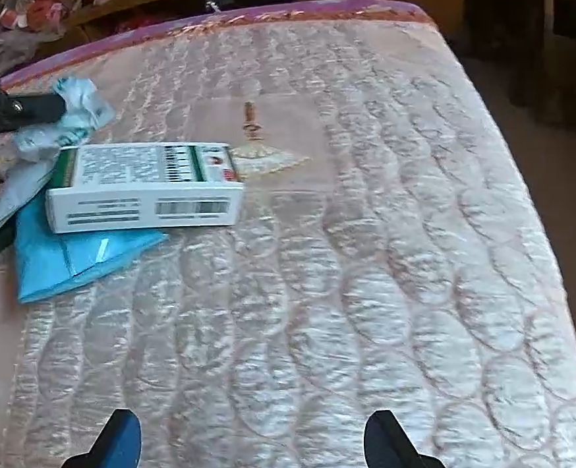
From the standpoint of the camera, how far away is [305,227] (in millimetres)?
225

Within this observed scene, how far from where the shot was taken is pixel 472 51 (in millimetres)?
1350

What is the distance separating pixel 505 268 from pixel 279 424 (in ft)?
0.46

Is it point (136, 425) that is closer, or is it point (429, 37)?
point (136, 425)

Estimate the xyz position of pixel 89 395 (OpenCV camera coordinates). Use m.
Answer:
(-0.095, 0.074, 0.166)

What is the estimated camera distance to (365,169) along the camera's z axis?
255 mm

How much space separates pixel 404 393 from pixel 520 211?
0.464 ft

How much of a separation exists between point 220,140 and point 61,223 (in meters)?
0.14

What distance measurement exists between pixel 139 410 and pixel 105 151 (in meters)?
0.14

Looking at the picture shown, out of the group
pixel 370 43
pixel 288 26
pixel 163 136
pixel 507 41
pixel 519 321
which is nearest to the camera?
pixel 519 321

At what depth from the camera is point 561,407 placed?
0.458 feet

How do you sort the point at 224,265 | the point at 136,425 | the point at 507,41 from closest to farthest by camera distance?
the point at 136,425
the point at 224,265
the point at 507,41

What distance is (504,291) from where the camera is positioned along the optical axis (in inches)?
7.24

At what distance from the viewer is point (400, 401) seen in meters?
0.15

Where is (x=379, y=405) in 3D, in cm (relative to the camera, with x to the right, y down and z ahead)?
(3.9, 6.8, 15.3)

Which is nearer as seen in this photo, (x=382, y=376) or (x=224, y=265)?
(x=382, y=376)

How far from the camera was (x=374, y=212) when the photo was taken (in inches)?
8.94

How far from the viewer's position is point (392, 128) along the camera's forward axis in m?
0.29

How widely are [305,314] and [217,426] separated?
6.5 cm

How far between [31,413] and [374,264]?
192mm

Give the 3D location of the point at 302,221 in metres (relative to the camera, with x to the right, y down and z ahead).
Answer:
(0.008, -0.007, 0.229)

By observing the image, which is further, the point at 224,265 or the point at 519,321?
the point at 224,265

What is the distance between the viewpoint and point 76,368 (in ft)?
0.58
